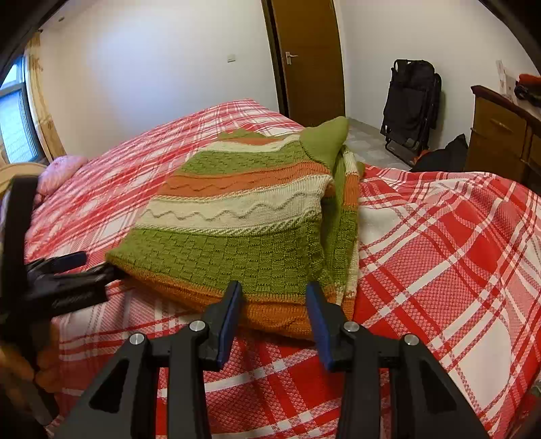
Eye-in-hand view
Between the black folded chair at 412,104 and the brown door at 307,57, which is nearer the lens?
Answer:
That would be the black folded chair.
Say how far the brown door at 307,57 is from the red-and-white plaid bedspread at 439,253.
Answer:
roughly 247.2 cm
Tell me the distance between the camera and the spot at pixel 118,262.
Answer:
I'd estimate 14.4 cm.
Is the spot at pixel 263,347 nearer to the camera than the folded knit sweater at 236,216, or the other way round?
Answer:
Closer: the spot at pixel 263,347
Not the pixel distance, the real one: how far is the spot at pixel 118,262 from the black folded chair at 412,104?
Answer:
roughly 185.6 cm
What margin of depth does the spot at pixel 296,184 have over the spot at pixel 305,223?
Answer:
2.2 cm.
